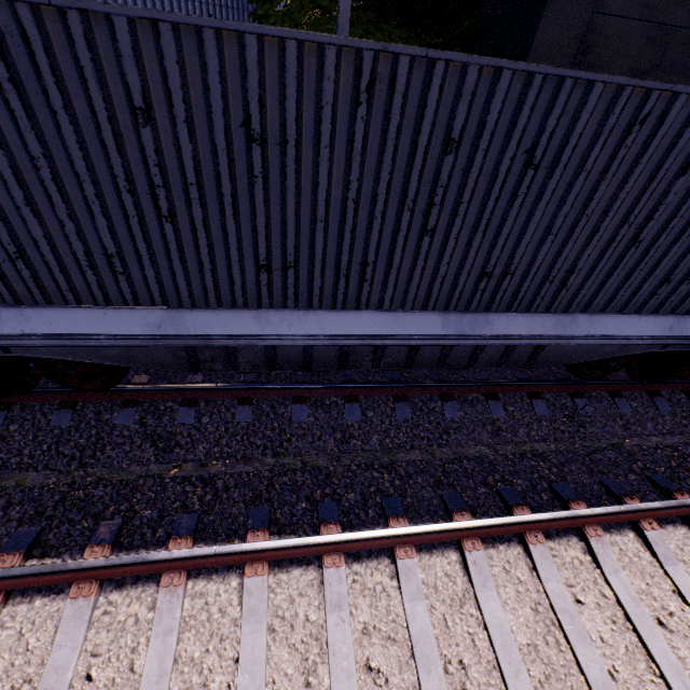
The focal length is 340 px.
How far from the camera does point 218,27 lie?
92.6 inches

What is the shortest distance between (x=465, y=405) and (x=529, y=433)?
1023 mm

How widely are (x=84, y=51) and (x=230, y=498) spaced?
4202mm

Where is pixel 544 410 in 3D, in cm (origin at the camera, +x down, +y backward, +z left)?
(105, -557, -323)

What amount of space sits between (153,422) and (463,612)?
14.0 feet

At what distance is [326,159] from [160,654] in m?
4.47

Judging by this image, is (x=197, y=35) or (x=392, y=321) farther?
(x=392, y=321)

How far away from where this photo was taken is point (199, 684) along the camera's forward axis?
2.87 meters

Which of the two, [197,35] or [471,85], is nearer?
[197,35]

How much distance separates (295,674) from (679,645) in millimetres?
3757

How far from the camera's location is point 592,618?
138 inches

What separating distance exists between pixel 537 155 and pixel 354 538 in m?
4.11

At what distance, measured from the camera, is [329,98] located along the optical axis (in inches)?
106

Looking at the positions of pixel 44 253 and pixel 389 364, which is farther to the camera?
pixel 389 364

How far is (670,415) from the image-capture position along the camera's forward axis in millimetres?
5844

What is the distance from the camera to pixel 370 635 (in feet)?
10.6

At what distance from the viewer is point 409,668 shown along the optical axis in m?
3.08

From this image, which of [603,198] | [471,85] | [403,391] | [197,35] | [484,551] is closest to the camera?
[197,35]

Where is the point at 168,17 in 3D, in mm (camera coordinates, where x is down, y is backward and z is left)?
(-2173, -2291, 1171)

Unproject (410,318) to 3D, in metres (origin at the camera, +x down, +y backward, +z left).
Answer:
(-0.32, -4.19, -0.79)

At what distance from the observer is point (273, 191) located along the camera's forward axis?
10.3 feet

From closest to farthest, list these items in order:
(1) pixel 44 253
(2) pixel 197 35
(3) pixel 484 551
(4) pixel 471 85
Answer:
1. (2) pixel 197 35
2. (4) pixel 471 85
3. (1) pixel 44 253
4. (3) pixel 484 551

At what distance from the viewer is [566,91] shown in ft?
9.39
